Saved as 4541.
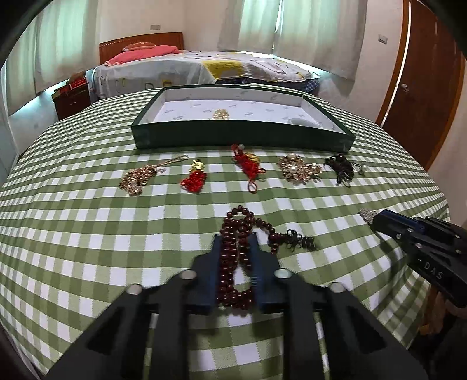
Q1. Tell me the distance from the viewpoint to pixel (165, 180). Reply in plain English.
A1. The camera sees pixel (165, 180) at a depth of 17.2 centimeters.

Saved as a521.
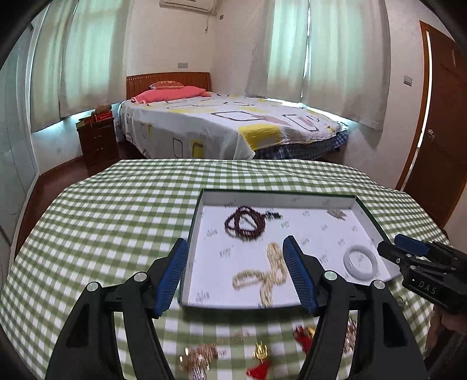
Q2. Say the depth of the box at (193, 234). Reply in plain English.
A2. The range from the camera to the box at (193, 234) is 24.1 centimeters.

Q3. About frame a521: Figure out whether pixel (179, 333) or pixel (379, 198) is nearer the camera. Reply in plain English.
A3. Measured from the camera, the closer of pixel (379, 198) and pixel (179, 333) is pixel (179, 333).

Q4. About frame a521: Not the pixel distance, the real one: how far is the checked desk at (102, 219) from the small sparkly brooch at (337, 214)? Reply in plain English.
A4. The vector from the checked desk at (102, 219) to the small sparkly brooch at (337, 214) has a length of 47.4 centimeters.

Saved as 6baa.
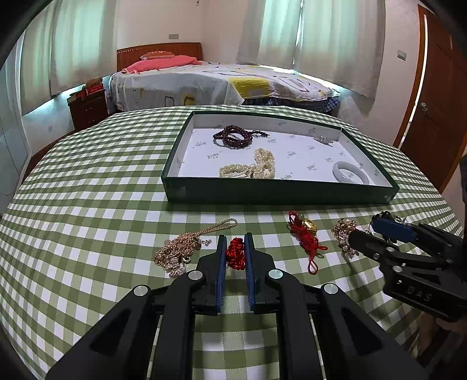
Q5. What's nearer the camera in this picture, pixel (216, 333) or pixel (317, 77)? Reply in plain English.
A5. Between pixel (216, 333) and pixel (317, 77), the lens is nearest to pixel (216, 333).

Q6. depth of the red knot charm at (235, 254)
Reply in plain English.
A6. Looking through the camera, the red knot charm at (235, 254) is about 11.9 centimeters away.

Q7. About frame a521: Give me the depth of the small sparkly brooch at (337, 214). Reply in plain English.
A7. The camera depth at the small sparkly brooch at (337, 214) is 33.1 centimeters.

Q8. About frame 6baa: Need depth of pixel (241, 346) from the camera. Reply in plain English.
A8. The distance from the camera to pixel (241, 346) comes out to 9.2 centimeters.

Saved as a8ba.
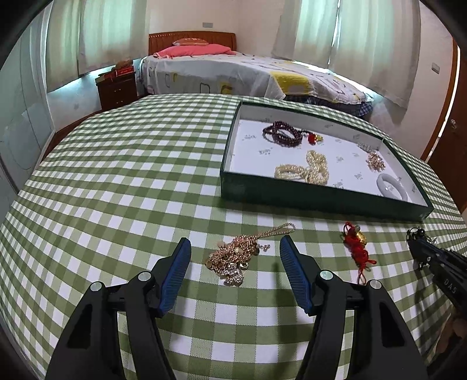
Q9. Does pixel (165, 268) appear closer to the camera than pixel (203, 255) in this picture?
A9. yep

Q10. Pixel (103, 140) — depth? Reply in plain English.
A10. The photo places pixel (103, 140) at a depth of 25.1 centimeters.

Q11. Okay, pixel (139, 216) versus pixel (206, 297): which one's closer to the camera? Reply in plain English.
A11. Between pixel (139, 216) and pixel (206, 297), the one that comes first in depth is pixel (206, 297).

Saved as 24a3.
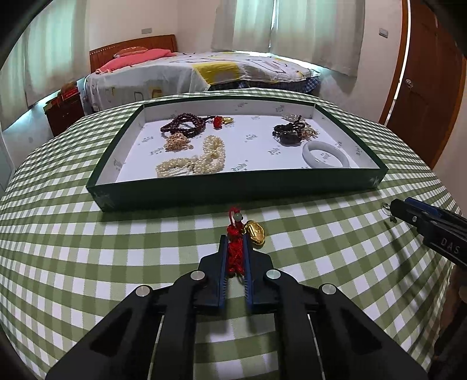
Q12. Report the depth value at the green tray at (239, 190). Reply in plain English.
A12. The green tray at (239, 190) is at a depth of 14.7 centimeters.

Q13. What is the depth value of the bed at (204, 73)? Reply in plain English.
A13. From the lens, the bed at (204, 73) is about 49.1 centimeters away.

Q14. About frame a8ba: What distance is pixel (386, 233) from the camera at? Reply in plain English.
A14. Looking through the camera, pixel (386, 233) is about 15.8 centimeters away.

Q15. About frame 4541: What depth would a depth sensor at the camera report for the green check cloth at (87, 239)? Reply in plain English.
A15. The distance between the lens and the green check cloth at (87, 239) is 11.3 centimeters.

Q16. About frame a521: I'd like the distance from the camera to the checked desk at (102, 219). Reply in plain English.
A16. Looking through the camera, the checked desk at (102, 219) is about 27.5 centimeters away.

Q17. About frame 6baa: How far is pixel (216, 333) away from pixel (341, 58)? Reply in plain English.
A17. Between pixel (216, 333) and pixel (341, 58), the distance is 194.4 centimeters.

